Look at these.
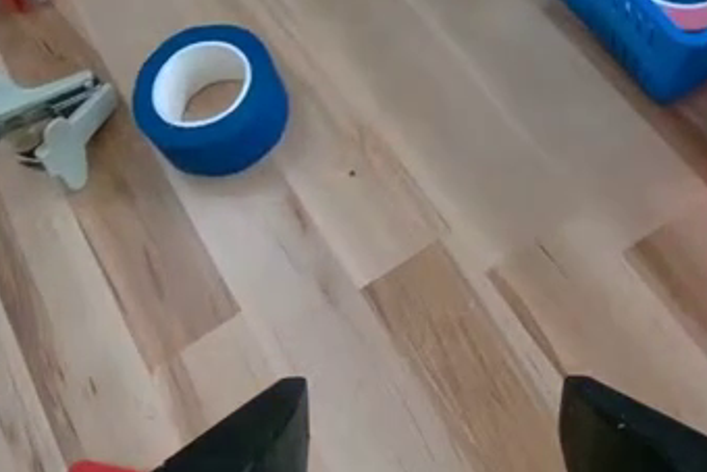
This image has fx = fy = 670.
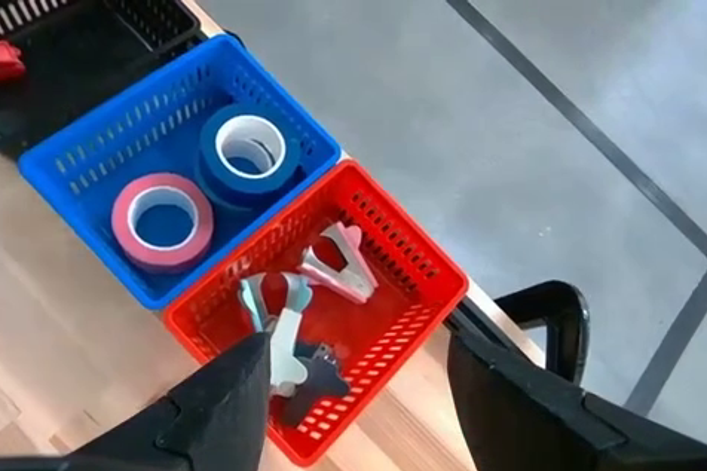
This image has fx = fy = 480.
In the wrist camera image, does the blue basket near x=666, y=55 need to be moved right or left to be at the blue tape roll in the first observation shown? left
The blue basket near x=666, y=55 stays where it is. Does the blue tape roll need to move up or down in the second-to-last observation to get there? up
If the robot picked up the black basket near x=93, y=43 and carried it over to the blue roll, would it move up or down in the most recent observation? down
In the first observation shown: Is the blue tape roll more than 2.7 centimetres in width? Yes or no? Yes.
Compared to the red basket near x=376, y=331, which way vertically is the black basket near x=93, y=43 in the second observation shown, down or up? up
